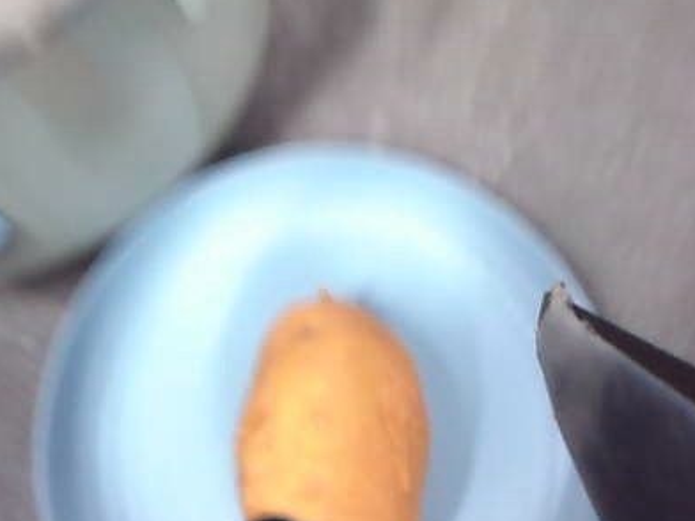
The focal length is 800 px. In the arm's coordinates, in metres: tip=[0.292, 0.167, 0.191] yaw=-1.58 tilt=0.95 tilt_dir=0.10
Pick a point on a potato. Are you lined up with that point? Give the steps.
Potato: pixel (332, 445)
Going straight down, the gripper lands at: (315, 469)
Error right in the image ~ 0.005 m
Error up in the image ~ 0.006 m
Image right, in the arm's axes = (cos(yaw), sin(yaw)) = (cos(-1.58), sin(-1.58)) = (-0.009, -1.000)
Image up, in the arm's axes = (-sin(yaw), cos(yaw)) = (1.000, -0.009)
Move = error right * image right + error up * image up = 0.005 * (-0.009, -1.000) + 0.006 * (1.000, -0.009) = (0.006, -0.005) m
Goal = tip + move = (0.292, 0.167) + (0.006, -0.005) = (0.298, 0.162) m
Distance to move = sqrt(0.006**2 + (-0.005)**2) = 0.008 m
Lined up (within 0.02 m)? 0.008 < 0.02, so yes
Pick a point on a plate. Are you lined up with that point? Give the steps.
Plate: pixel (155, 348)
Going straight down, the gripper lands at: (315, 469)
Error right in the image ~ -0.066 m
Error up in the image ~ 0.056 m
Image right, in the arm's axes = (cos(yaw), sin(yaw)) = (cos(-1.58), sin(-1.58)) = (-0.009, -1.000)
Image up, in the arm's axes = (-sin(yaw), cos(yaw)) = (1.000, -0.009)
Move = error right * image right + error up * image up = -0.066 * (-0.009, -1.000) + 0.056 * (1.000, -0.009) = (0.057, 0.065) m
Goal = tip + move = (0.292, 0.167) + (0.057, 0.065) = (0.349, 0.232) m
Distance to move = sqrt(0.057**2 + 0.065**2) = 0.086 m
Lined up (within 0.02 m)? 0.086 >= 0.02, so no
